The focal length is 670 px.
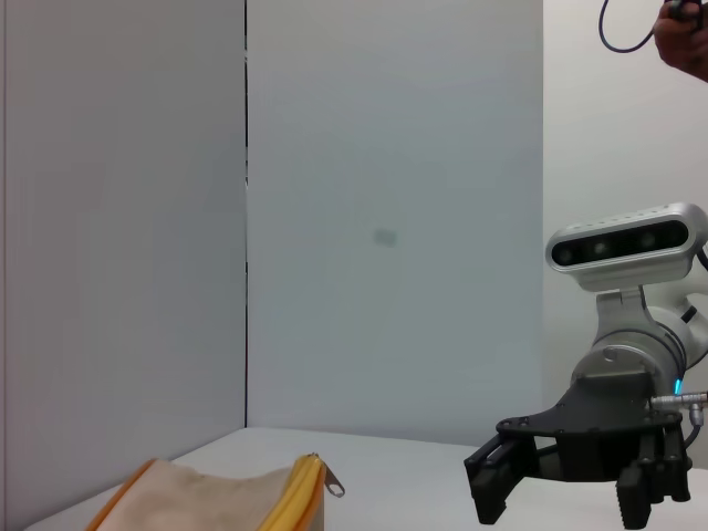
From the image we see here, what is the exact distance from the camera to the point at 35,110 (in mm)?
598

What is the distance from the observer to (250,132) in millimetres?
947

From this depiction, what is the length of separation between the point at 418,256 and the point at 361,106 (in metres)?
0.22

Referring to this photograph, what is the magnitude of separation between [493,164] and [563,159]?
0.54m

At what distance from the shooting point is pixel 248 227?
0.95 meters

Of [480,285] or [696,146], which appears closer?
[480,285]

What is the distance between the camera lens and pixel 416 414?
2.937ft

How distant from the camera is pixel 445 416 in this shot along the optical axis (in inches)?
34.81

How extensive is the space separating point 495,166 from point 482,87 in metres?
0.10

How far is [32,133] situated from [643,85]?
45.06 inches

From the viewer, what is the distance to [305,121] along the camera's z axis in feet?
3.06

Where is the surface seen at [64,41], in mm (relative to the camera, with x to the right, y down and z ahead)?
(-260, -210, 629)

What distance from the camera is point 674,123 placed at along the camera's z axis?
1.30 meters

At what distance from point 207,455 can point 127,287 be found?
0.782 feet

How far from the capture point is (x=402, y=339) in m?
0.90

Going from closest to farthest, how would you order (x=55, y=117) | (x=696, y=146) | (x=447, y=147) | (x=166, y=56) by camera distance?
(x=55, y=117) < (x=166, y=56) < (x=447, y=147) < (x=696, y=146)

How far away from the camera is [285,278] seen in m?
0.94

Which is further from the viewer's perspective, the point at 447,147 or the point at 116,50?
the point at 447,147

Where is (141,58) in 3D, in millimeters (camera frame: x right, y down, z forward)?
(-221, -227, 732)

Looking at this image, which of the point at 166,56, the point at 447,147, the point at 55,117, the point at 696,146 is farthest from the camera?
the point at 696,146

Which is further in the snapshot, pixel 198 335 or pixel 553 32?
pixel 553 32

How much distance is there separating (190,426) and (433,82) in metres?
0.54

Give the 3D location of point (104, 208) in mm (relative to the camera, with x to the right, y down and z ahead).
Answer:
(-244, -60, 683)
